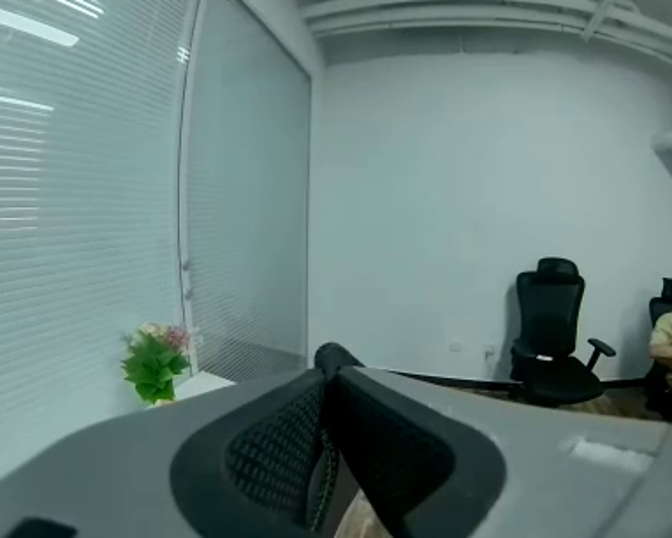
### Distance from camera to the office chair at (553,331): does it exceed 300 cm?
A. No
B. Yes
A.

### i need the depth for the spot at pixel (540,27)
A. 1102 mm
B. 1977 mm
A.

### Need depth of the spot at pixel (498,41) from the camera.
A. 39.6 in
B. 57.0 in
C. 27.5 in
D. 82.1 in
B.

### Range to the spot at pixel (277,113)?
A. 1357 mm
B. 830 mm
A.

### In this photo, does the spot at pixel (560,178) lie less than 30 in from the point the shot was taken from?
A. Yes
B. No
B.

